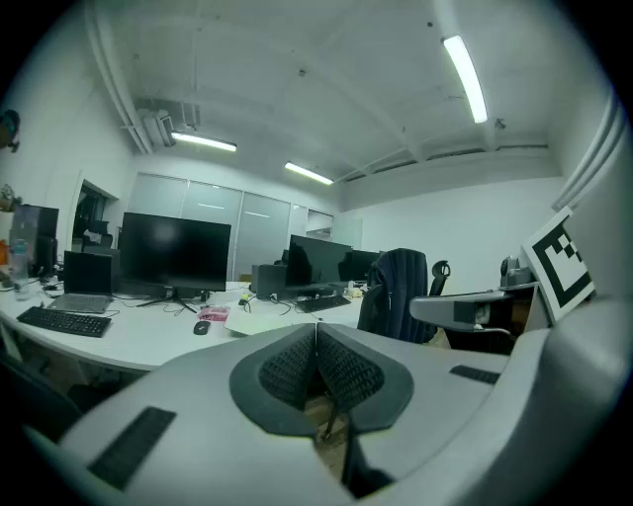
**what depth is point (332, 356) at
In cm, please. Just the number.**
9

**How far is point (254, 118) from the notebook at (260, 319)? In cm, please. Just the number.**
365

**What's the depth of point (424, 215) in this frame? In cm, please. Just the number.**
293

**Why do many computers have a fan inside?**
A fan moves air over the hot parts so they don't overheat.

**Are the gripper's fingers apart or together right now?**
The two dark textured fingers look closed, with their tips together.

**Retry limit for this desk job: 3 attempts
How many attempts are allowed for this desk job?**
3 attempts

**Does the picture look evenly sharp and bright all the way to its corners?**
No, it's a wide fisheye view with dark corners and a slightly soft, greenish look.

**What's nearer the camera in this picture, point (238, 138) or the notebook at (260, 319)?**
notebook at (260, 319)

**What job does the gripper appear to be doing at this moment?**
No clear task is under way; the gripper is just facing an office desk without visibly holding anything.

